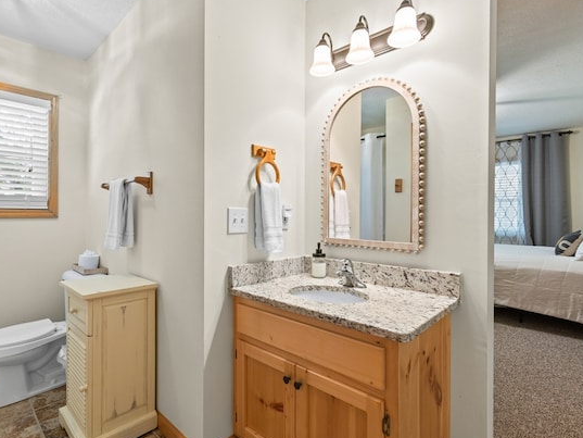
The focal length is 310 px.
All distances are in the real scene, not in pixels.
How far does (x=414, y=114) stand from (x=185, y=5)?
48.2 inches

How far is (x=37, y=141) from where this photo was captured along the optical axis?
7.78 feet

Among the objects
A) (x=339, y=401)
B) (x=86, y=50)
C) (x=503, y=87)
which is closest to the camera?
(x=339, y=401)

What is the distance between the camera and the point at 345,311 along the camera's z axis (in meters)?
1.13

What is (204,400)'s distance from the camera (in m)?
1.42

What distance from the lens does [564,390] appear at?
2.19 metres

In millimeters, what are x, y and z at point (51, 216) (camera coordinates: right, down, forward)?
(-1919, -19, 2428)

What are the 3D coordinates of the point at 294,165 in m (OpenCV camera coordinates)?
(0.02, -0.31, 1.83)

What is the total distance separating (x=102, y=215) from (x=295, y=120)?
1.65 m

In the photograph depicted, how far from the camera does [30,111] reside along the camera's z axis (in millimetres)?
2340

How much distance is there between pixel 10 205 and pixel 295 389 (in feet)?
8.09

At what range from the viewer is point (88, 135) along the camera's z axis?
255cm

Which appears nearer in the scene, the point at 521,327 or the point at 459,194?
the point at 459,194

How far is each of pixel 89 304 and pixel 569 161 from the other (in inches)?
250

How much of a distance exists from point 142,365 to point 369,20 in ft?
7.05

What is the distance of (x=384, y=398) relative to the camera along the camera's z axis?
0.98 metres

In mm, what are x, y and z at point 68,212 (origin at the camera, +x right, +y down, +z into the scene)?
(-1844, -55, 2518)

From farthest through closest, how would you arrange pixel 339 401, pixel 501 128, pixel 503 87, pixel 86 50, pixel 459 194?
pixel 501 128 → pixel 503 87 → pixel 86 50 → pixel 459 194 → pixel 339 401

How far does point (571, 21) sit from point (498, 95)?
1340 mm

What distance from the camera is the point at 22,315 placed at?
2307 millimetres

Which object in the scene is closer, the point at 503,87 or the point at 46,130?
the point at 46,130

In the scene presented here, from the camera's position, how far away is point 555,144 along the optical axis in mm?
4859

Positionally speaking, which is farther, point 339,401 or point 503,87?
point 503,87
